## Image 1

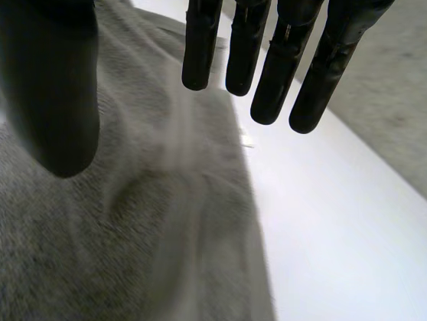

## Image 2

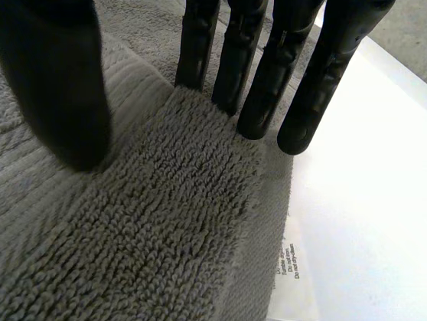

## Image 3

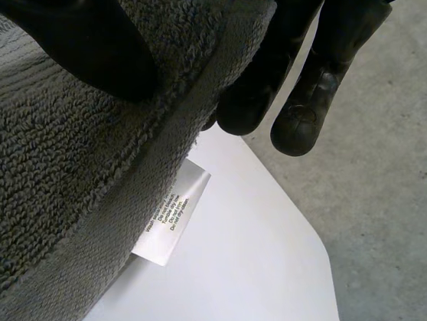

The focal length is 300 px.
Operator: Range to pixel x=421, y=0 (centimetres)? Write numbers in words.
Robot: Forty-five centimetres
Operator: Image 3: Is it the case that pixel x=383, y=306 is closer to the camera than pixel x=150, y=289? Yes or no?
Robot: No
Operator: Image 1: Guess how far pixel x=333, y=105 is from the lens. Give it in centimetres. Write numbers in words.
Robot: Sixty-seven centimetres
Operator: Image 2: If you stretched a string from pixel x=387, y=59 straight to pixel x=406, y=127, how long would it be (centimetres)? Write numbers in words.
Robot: Twenty-five centimetres
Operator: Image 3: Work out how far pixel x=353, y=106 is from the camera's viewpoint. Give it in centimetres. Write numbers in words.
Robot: Fifty-one centimetres
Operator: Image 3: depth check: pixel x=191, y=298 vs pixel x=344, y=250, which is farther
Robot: Pixel x=344, y=250
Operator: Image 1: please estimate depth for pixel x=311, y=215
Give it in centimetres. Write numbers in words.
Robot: Thirty-four centimetres
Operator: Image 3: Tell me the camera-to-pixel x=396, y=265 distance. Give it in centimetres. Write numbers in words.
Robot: Fifty-eight centimetres
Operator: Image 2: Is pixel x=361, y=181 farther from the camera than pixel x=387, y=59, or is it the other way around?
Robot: Pixel x=387, y=59
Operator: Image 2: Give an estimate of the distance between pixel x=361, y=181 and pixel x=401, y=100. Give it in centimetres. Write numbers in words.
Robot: Twenty-one centimetres
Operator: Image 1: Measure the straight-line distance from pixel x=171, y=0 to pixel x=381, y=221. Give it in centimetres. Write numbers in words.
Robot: Fifty-six centimetres
